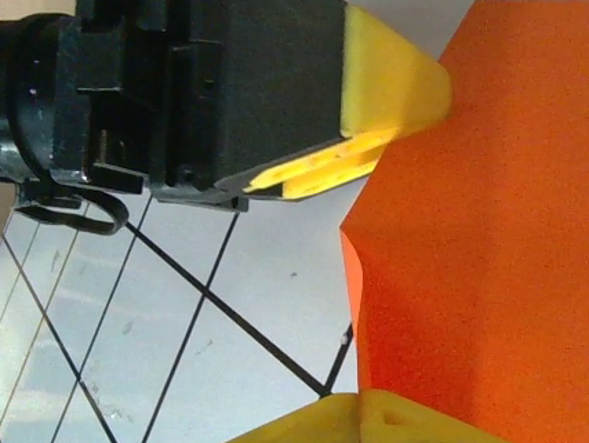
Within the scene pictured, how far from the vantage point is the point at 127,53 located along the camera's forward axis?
0.456ft

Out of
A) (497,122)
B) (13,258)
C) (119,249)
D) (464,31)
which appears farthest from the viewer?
(13,258)

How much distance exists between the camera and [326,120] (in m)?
0.14

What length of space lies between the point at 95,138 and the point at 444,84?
0.10 m

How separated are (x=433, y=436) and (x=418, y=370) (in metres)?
0.09

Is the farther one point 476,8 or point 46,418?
point 46,418

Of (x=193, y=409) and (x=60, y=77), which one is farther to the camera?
(x=193, y=409)

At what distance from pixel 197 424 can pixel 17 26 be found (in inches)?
6.88

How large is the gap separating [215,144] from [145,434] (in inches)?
7.62

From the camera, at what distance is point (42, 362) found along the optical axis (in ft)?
1.36

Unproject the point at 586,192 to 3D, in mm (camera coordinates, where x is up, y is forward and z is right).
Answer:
(8, 138, 78)

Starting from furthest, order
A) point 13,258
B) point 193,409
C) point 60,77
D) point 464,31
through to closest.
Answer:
point 13,258
point 193,409
point 464,31
point 60,77

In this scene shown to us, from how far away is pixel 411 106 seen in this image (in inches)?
5.78

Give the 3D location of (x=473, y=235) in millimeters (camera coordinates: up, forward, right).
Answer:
(-4, 156, 53)

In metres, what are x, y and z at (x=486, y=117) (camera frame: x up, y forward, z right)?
(0.032, 0.165, 0.060)

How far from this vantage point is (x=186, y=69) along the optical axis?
0.15 m

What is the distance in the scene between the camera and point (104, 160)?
142mm

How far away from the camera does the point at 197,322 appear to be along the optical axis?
0.27m

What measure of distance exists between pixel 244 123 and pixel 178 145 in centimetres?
2.3

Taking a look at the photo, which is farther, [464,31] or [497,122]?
[464,31]

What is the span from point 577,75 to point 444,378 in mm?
95

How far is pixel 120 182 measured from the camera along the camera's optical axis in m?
0.15

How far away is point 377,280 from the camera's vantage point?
0.17 m
